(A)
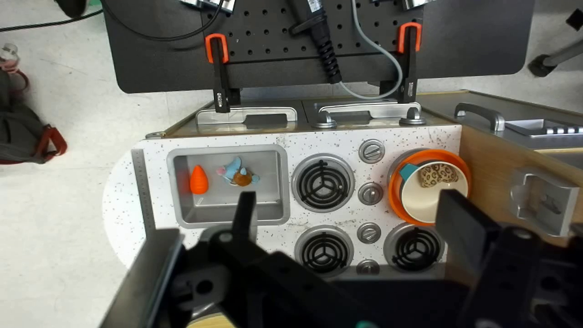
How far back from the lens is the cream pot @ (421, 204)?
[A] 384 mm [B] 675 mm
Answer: [B]
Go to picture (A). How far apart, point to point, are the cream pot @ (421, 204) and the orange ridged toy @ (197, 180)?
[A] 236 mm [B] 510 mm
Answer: [B]
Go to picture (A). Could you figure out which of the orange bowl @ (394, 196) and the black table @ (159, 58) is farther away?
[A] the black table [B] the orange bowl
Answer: [B]
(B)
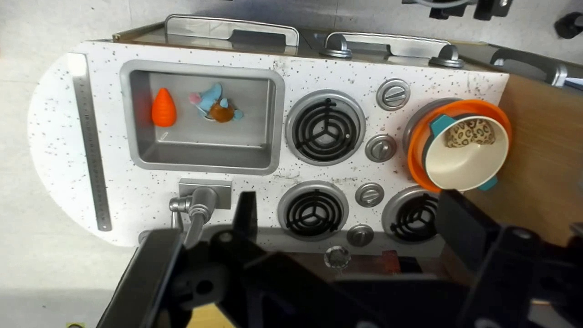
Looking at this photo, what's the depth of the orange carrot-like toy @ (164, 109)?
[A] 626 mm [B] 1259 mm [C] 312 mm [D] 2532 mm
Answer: [A]
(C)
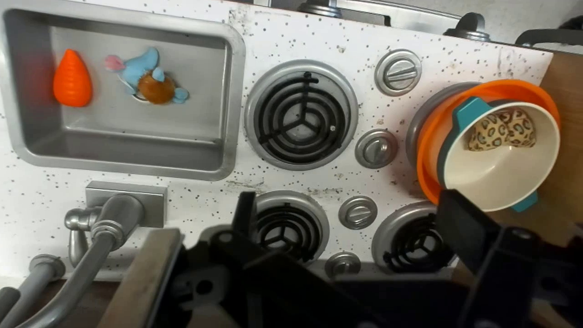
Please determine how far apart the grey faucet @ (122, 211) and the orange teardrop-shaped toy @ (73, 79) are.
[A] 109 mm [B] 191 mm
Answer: [B]
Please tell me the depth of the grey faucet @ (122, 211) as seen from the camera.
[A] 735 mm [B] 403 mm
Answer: [B]
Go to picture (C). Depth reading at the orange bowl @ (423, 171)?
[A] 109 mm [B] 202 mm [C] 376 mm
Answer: [C]
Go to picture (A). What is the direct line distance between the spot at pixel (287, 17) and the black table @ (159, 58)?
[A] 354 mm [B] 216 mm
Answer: [B]
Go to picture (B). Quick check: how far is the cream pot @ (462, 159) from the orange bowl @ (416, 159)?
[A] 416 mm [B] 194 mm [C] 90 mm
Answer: [C]
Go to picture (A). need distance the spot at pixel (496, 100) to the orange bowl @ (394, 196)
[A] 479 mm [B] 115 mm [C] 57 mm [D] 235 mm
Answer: [A]
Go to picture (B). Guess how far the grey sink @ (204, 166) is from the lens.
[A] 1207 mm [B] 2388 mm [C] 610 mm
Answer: [C]
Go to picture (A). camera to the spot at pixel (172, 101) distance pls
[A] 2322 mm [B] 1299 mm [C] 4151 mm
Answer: [B]
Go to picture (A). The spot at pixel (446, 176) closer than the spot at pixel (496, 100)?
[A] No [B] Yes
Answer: [B]
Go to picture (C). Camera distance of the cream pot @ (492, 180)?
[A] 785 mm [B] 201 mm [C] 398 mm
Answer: [C]
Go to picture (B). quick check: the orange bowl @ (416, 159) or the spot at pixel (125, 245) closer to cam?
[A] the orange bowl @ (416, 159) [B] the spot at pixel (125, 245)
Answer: [A]
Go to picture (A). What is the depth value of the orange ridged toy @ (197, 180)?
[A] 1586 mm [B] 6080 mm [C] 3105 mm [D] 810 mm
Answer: [D]
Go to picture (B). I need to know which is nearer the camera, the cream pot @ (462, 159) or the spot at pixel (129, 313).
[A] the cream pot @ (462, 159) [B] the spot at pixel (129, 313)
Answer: [B]
